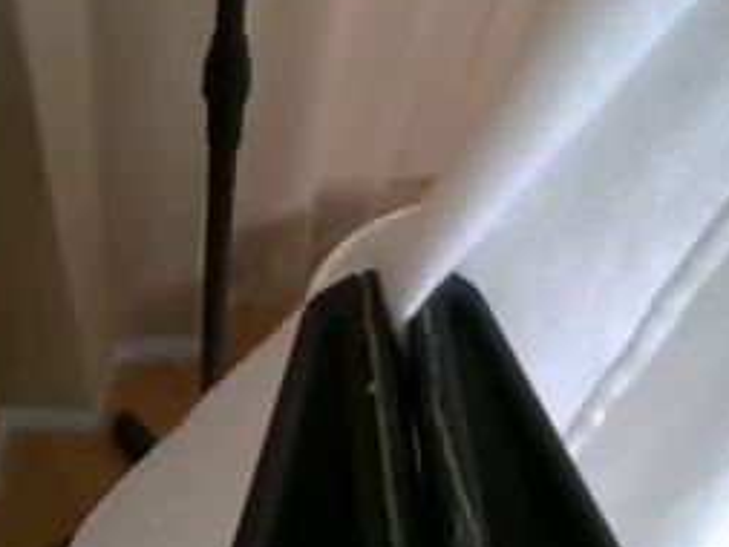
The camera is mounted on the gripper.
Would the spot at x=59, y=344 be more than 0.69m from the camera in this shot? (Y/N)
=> Y.
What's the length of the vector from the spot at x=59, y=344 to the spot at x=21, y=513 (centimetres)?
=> Close to 25.6cm.
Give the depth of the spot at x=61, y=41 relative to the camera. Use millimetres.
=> 842mm or so.
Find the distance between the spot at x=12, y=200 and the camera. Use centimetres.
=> It's about 93.9cm away.
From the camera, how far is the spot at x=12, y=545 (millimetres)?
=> Depth: 1184mm.
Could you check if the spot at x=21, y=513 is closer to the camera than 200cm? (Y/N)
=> Y.
